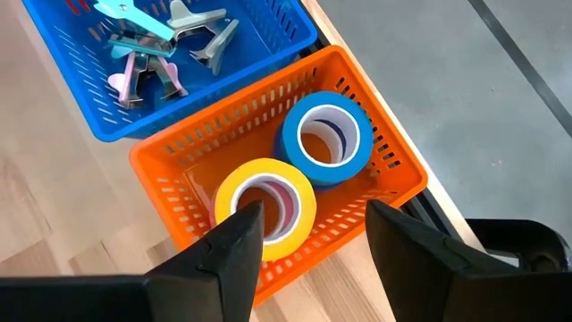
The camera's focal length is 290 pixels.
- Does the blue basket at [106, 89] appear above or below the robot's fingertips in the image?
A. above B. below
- A
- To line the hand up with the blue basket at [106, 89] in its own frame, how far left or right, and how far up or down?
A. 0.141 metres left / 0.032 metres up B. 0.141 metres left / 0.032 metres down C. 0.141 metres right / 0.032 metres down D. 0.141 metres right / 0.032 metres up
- A
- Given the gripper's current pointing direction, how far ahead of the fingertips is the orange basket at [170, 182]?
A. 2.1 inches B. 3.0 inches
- B
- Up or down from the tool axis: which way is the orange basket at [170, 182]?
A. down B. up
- A
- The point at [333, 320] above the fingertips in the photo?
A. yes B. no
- B
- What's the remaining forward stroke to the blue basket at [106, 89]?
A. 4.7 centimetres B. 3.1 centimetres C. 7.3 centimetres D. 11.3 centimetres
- D
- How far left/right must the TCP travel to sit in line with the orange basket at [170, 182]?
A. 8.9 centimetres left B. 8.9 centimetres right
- A
